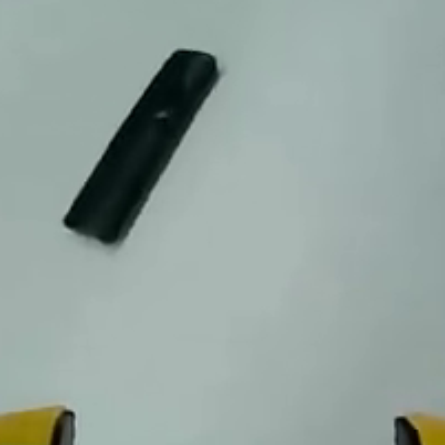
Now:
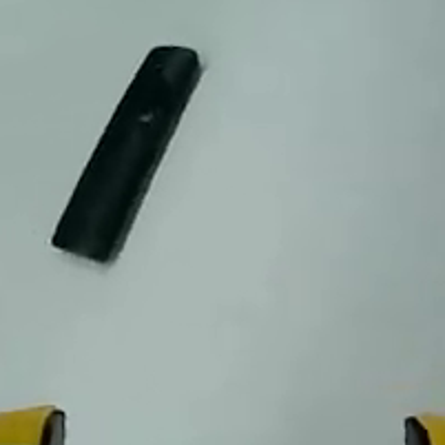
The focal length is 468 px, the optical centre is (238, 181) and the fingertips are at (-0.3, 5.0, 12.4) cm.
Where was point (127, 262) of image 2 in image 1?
[134, 247]
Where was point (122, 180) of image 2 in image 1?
[135, 171]
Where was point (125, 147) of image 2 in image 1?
[140, 141]
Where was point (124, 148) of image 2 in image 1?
[139, 142]
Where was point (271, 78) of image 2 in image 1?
[284, 86]
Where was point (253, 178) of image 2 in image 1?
[259, 177]
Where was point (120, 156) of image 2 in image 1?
[135, 148]
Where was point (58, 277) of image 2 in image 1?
[67, 259]
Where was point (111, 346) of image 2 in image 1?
[114, 328]
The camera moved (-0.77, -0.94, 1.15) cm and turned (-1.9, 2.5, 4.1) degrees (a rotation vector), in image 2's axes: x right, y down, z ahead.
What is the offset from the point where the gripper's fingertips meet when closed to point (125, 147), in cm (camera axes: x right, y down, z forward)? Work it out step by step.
Same point in image 1: (140, 141)
Lens distortion: small
With the camera's turn undone = (140, 141) rotated by (1.9, -2.5, -4.1) degrees = (115, 133)
Shift in y = 133 - 147 = -14 px
Pixels from centre = 133 - 181 = -48 px
Depth = (focal length * move down - pixels from centre * move ahead) / shift = (468 * (-0.94) - (-48) * 1.15) / (-14) = (-439.92 - (-55.2)) / (-14) = -384.72 / (-14) = 27.5 cm
Right of the camera ≈ -6.8 cm
Down from the camera ≈ -2.0 cm
From the fingertips = (right, down, depth) - fingertips = (-6.8, -2.0, 27.5) - (-0.3, 5.0, 12.4) = (-6.5, -7.0, 15.1) cm
If I closed now, would that point be between the fingertips? no
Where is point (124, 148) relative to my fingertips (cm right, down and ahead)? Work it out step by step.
Same point in image 1: (139, 142)
Lens distortion: small
With the camera's turn undone = (139, 142) rotated by (1.9, -2.5, -4.1) degrees = (114, 134)
Shift in y = 134 - 148 = -14 px
Pixels from centre = 134 - 181 = -47 px
Depth = (focal length * move down - pixels from centre * move ahead) / shift = (468 * (-0.94) - (-47) * 1.15) / (-14) = (-439.92 - (-54.05)) / (-14) = -385.87 / (-14) = 27.6 cm
Right of the camera ≈ -6.9 cm
Down from the camera ≈ -1.9 cm
From the fingertips = (right, down, depth) - fingertips = (-6.9, -1.9, 27.6) - (-0.3, 5.0, 12.4) = (-6.6, -6.9, 15.2) cm
If I closed now, would that point be between the fingertips? no
